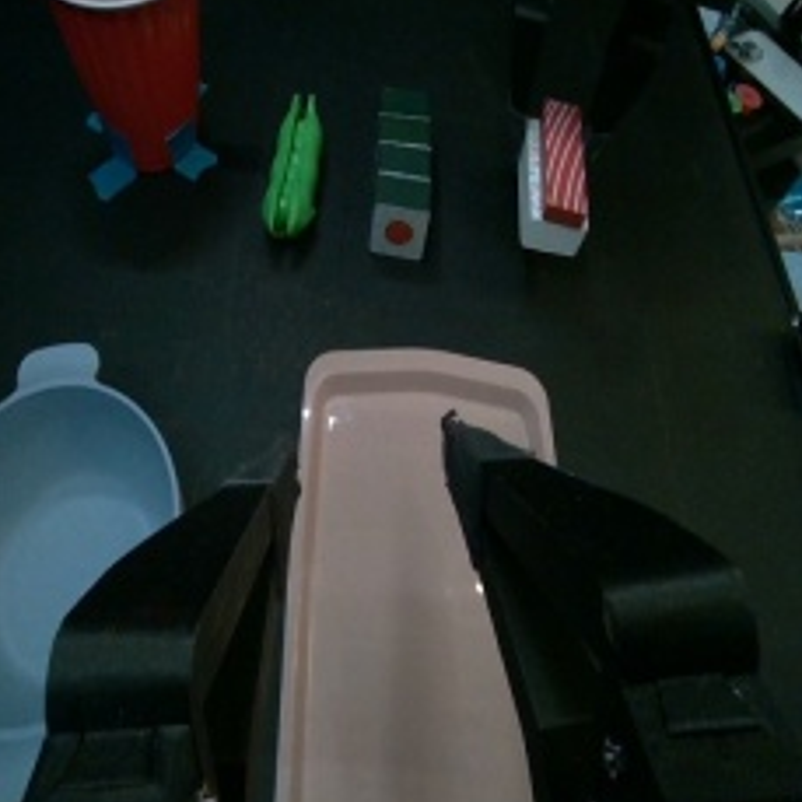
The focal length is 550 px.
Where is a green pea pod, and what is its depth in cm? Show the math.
Position in the image: (299, 166)
Opposite edges: (269, 164), (318, 170)
Size in the image = √((318 - 269)² + (170 - 164)²) = 49 px
Real size ≈ 3.4 cm
Depth = focal length × real size / size in the image = 550 × 3.4 / 49 = 38.2 cm
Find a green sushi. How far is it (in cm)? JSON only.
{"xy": [404, 173], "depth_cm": 36.3}
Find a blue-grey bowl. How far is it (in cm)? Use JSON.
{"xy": [33, 551], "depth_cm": 28.3}
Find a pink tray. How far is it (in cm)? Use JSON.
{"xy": [383, 621], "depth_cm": 29.3}
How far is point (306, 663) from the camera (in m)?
0.281
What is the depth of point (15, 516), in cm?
28.2
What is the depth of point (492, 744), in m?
0.274
